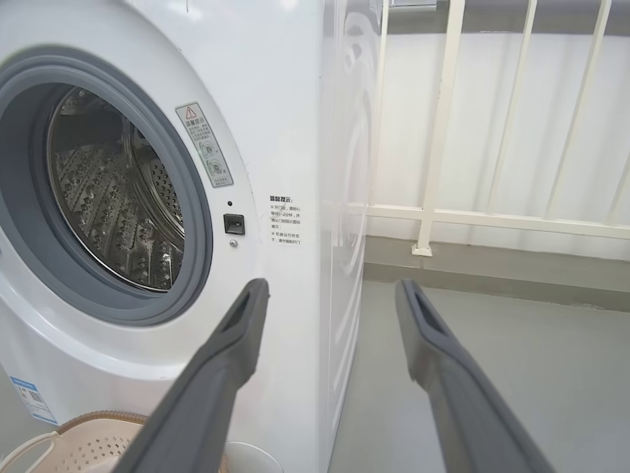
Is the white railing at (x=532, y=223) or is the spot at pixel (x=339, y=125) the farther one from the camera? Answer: The white railing at (x=532, y=223)
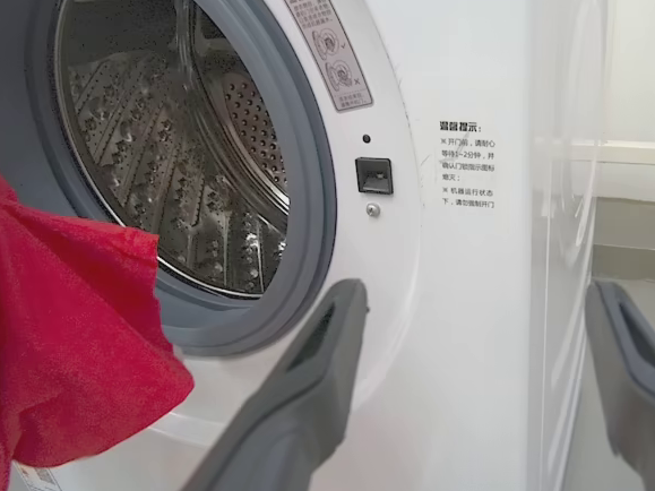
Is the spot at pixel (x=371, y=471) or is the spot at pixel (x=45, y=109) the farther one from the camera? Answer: The spot at pixel (x=45, y=109)
